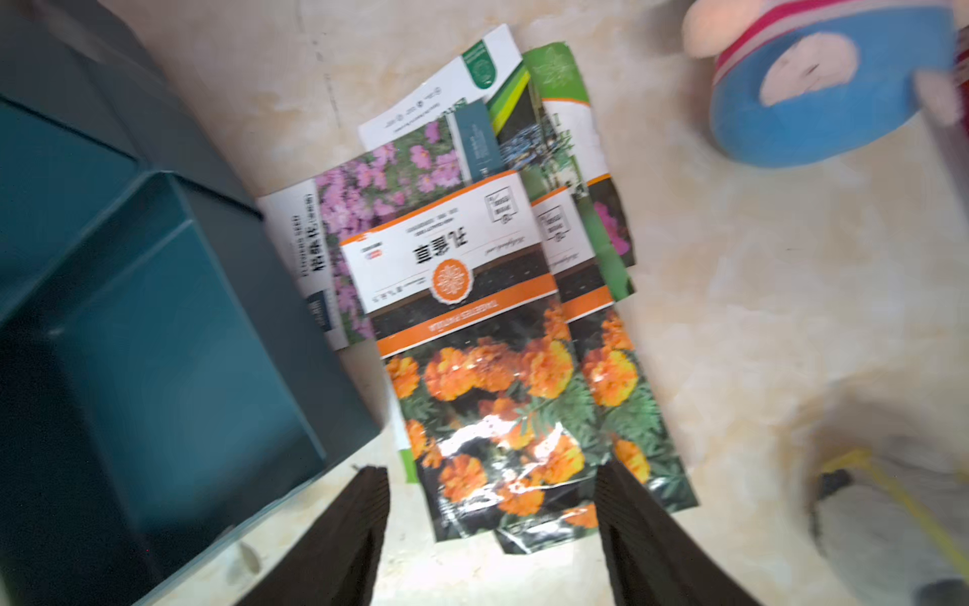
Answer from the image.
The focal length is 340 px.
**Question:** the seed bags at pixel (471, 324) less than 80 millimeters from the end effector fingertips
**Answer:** no

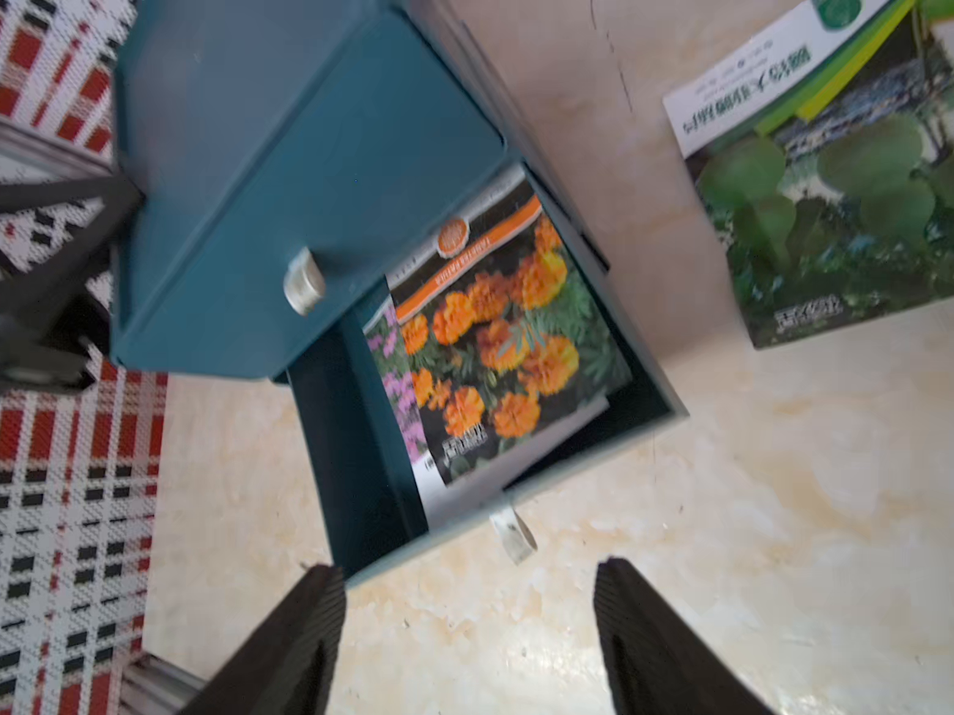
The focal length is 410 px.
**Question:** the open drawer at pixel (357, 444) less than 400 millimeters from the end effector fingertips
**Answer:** yes

